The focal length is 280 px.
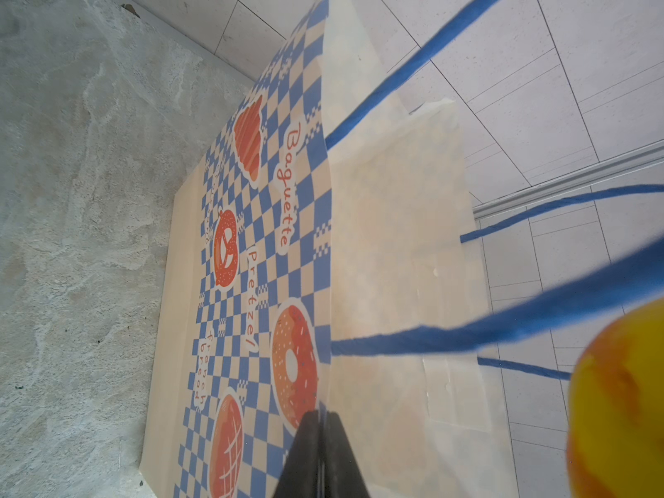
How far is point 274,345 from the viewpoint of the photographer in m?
0.119

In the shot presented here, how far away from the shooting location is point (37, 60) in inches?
10.61

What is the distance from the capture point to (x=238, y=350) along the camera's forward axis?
14.4cm

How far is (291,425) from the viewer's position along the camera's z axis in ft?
0.325

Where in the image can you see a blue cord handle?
[537,318]

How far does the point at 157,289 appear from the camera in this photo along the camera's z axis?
11.56 inches

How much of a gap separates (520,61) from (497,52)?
0.047 meters

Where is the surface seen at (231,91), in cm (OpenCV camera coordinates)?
(-15.2, -22.0, 42.0)

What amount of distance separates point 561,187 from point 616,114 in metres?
0.212

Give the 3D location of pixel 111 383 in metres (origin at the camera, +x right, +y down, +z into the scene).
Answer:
(-0.209, 0.119, 0.249)

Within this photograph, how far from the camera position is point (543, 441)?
2.276 ft

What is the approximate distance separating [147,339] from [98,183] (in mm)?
159

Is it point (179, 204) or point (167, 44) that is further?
point (167, 44)

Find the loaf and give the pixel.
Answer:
(649, 388)

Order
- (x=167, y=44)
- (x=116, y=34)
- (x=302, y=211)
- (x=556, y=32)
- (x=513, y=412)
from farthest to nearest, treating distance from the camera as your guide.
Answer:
(x=513, y=412) > (x=556, y=32) > (x=167, y=44) > (x=116, y=34) > (x=302, y=211)

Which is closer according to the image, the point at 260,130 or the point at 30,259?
the point at 260,130

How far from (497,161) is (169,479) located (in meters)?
0.806

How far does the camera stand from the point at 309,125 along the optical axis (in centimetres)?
12.2

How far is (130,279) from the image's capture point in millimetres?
279
